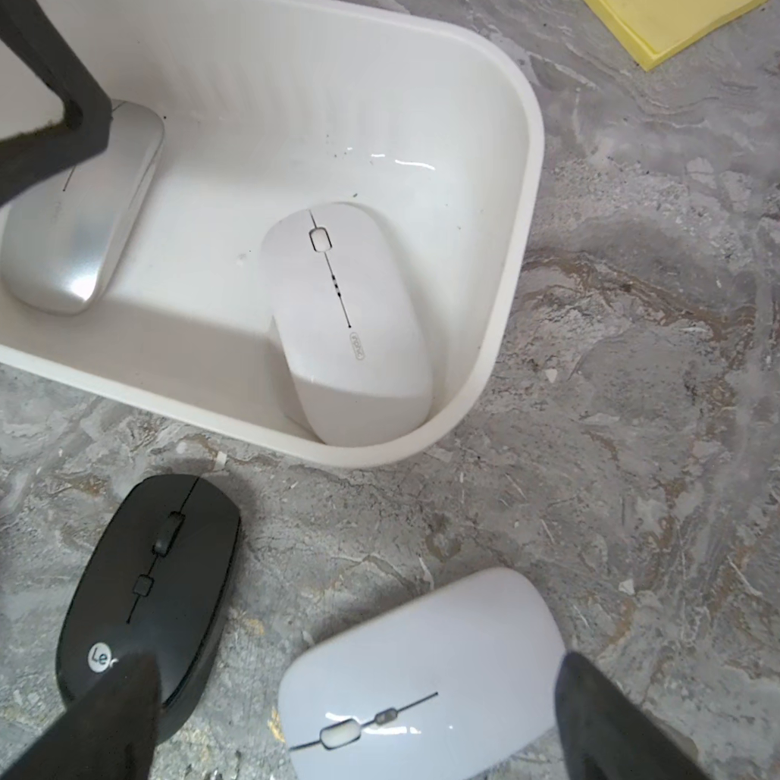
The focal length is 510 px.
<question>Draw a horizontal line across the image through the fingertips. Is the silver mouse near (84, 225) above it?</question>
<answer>yes</answer>
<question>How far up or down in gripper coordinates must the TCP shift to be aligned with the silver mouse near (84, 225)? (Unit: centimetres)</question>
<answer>up: 4.4</answer>
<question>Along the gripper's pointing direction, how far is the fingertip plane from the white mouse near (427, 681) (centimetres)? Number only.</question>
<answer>5.9</answer>
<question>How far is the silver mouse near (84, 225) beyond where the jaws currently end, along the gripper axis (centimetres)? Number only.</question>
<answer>18.9</answer>
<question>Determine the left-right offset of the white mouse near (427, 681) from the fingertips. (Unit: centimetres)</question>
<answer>right: 2.5</answer>
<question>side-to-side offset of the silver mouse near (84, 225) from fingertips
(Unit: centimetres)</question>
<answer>left: 13.3</answer>
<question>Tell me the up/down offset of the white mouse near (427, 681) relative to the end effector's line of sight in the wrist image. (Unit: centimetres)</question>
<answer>down: 8.4</answer>
